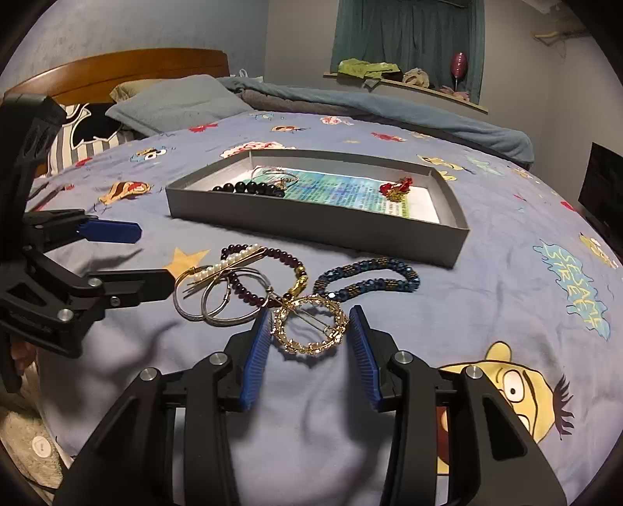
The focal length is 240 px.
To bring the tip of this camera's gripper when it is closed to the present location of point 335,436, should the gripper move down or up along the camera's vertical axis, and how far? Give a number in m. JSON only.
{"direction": "down", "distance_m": 0.045}

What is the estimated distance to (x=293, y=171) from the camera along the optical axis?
350 mm

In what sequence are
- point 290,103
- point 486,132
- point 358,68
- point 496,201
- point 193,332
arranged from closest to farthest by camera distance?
point 193,332 → point 496,201 → point 486,132 → point 290,103 → point 358,68

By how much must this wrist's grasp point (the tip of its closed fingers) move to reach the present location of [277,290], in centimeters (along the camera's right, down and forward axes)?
(-2.1, -1.4, 2.3)

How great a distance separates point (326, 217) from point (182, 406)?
15.2 cm

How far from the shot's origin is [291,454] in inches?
3.12

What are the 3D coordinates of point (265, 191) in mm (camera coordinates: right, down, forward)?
(-50, -76, 274)

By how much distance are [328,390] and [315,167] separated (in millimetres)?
314

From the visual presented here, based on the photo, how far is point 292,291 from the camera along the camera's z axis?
146 millimetres

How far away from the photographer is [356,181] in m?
0.32

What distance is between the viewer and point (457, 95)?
1.61 meters

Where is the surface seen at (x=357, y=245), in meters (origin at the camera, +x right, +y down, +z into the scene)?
(0.038, -0.008, 0.184)

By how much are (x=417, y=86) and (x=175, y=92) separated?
2014 mm

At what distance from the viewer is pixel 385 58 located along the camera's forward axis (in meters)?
1.91

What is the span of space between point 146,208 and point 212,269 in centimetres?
17.9

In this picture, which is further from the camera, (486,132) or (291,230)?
(486,132)

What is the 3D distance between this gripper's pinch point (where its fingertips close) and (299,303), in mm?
13

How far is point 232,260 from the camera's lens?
0.17 meters

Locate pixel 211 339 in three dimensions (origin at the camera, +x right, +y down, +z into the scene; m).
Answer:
(-0.056, 0.049, 0.125)

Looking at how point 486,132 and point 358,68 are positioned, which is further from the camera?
point 358,68

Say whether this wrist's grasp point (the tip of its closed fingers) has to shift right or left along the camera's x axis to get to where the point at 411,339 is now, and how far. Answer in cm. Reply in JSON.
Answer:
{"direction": "right", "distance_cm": 5.5}

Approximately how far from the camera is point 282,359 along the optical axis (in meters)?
0.11

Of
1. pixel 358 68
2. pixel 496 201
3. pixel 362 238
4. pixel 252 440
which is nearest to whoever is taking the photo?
pixel 252 440

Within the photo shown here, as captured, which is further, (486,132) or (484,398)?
(486,132)

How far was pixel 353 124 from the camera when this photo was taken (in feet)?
2.87

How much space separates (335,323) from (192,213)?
18.3 cm

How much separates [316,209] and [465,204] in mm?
243
